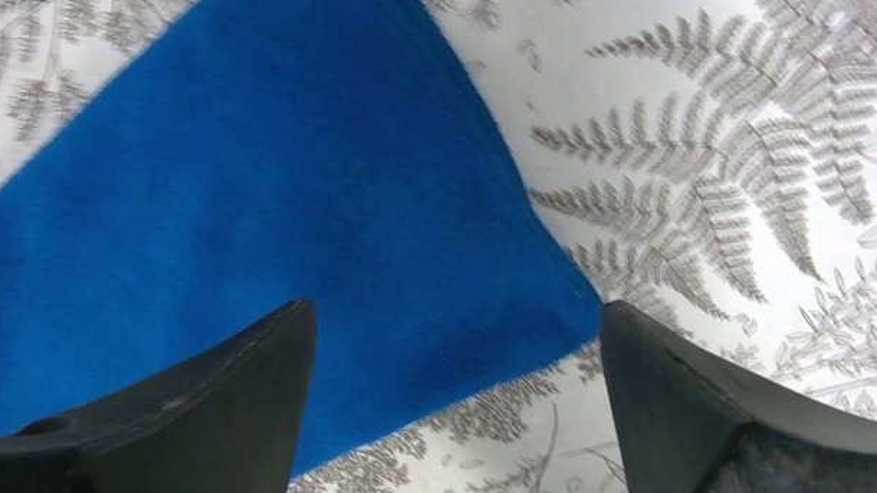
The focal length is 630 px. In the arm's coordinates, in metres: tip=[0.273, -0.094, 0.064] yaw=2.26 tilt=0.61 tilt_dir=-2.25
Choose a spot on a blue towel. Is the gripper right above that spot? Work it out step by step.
Blue towel: pixel (278, 167)
Going straight down, the gripper lands at: (483, 241)
Offset right in the image ≈ -0.068 m
Offset up in the image ≈ 0.023 m
Image right, in the arm's axes = (cos(yaw), sin(yaw)) = (cos(2.26), sin(2.26)) = (-0.636, 0.772)
Image up, in the arm's axes = (-sin(yaw), cos(yaw)) = (-0.772, -0.636)
Move = offset right × image right + offset up × image up = -0.068 × (-0.636, 0.772) + 0.023 × (-0.772, -0.636) = (0.025, -0.067) m
Target = tip + move = (0.273, -0.094) + (0.025, -0.067) = (0.298, -0.161) m
Length of the move = √(0.025² + (-0.067)²) = 0.072 m
Lined up (within 0.02 m)? 0.072 ≥ 0.02, so no
